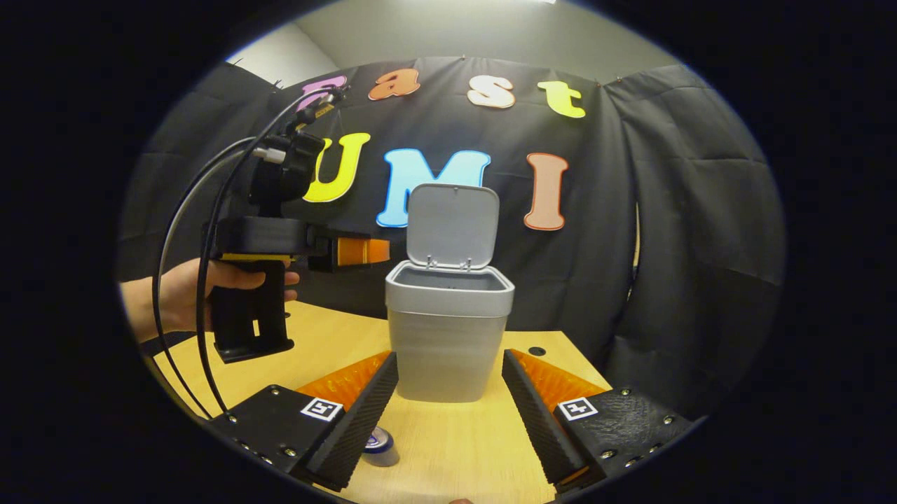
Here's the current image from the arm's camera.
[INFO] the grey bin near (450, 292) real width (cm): 18.1
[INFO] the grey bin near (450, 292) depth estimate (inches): 11.5
